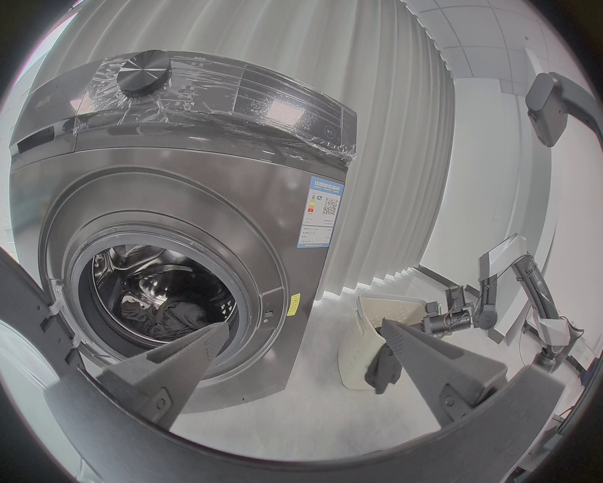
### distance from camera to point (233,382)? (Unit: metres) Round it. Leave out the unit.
0.31

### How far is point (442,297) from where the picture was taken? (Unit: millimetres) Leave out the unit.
1335

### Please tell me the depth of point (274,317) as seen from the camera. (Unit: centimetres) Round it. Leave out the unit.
30

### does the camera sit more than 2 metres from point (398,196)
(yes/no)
No.

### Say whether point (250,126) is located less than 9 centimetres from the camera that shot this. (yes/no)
No.

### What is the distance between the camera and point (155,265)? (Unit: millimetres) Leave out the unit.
402

